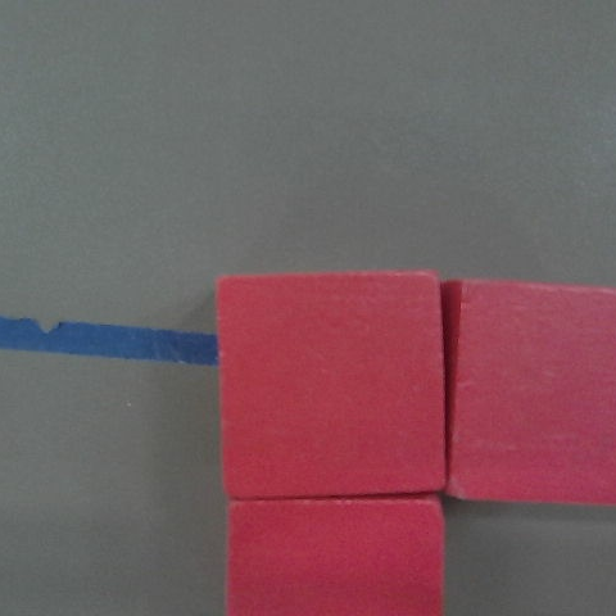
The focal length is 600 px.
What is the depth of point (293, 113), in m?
0.183
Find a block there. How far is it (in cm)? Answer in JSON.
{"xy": [334, 356], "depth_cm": 13.5}
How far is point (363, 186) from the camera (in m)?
0.183
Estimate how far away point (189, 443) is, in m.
0.182
